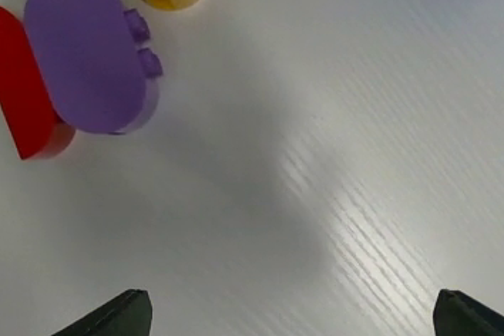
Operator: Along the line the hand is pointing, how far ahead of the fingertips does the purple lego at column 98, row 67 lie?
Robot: Approx. 10.8 centimetres.
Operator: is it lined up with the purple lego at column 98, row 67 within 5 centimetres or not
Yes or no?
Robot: No.
